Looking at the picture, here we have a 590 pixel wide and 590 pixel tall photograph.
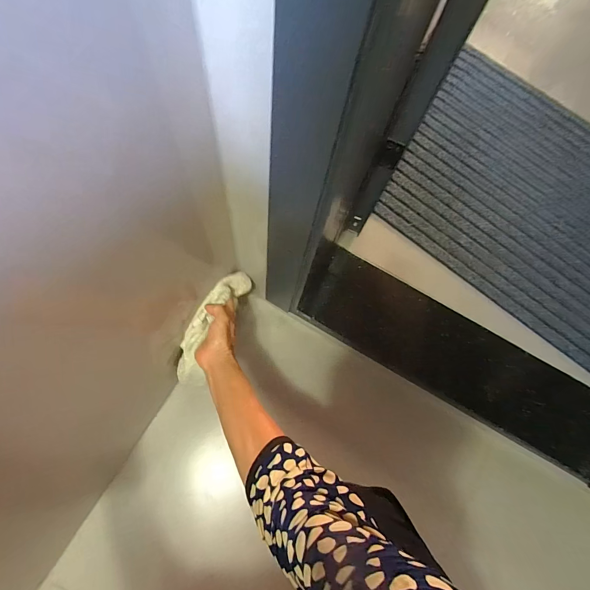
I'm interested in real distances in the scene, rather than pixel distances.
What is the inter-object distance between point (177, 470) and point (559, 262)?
922 mm

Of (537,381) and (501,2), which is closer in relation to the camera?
(537,381)

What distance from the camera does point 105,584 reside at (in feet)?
1.75

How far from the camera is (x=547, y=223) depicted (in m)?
0.75

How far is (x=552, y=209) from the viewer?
2.454ft

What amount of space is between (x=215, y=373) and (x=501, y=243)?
2.114ft

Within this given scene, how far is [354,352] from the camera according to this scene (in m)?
0.69

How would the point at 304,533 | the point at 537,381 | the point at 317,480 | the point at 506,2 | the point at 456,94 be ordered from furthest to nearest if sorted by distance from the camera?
the point at 506,2
the point at 456,94
the point at 537,381
the point at 317,480
the point at 304,533

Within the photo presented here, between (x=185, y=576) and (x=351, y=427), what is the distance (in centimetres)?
40.0

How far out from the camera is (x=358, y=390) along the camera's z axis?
0.70m

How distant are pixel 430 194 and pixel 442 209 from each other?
0.148ft

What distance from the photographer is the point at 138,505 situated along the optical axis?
22.86 inches

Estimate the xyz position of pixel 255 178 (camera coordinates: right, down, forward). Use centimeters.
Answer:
(-4.2, -12.1, 36.1)

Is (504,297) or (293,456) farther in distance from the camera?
(504,297)

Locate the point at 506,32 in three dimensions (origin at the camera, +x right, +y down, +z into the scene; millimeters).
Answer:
(632, -779, 1057)

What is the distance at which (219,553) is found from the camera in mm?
565

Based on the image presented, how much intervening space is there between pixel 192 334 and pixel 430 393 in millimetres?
498

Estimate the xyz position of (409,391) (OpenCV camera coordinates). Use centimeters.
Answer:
(24.1, 20.4, 69.3)

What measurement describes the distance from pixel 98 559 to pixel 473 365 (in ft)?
2.56

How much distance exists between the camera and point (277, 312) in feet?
2.32

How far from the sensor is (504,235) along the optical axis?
72.0cm

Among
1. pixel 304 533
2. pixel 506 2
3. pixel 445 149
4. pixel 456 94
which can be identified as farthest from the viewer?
pixel 506 2

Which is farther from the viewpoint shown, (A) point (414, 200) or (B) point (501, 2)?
(B) point (501, 2)
